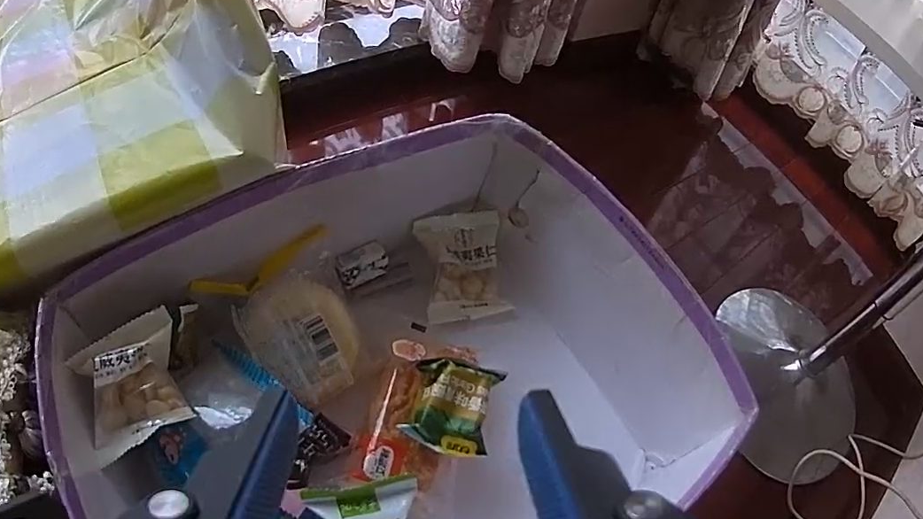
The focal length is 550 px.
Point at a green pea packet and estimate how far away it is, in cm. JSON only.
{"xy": [453, 401], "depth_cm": 27.5}
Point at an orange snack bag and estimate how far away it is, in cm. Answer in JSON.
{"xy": [383, 453], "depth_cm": 27.5}
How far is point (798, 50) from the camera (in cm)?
111.7
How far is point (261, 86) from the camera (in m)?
0.279
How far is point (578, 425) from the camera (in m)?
0.345
